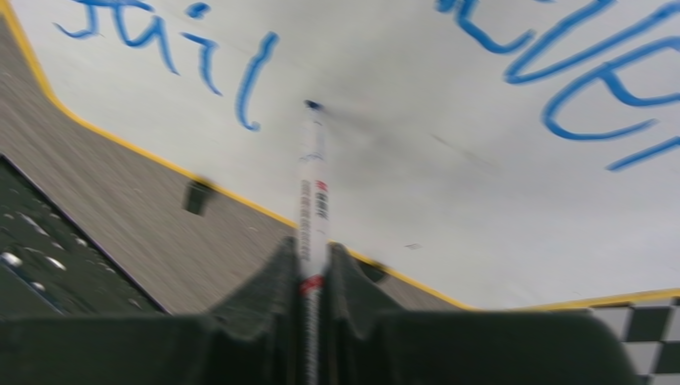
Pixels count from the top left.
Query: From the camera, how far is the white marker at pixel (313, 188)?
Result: 13.2cm.
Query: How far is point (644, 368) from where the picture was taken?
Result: 35.3cm.
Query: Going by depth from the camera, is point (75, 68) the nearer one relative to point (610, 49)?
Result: No.
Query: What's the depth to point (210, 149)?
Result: 22.6cm.
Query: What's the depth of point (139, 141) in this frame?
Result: 24.7cm.
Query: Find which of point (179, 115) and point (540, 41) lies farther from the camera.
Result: Point (179, 115).
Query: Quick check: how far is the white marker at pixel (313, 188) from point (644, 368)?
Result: 39.1cm.
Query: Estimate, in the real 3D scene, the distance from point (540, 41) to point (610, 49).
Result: 1.7cm.
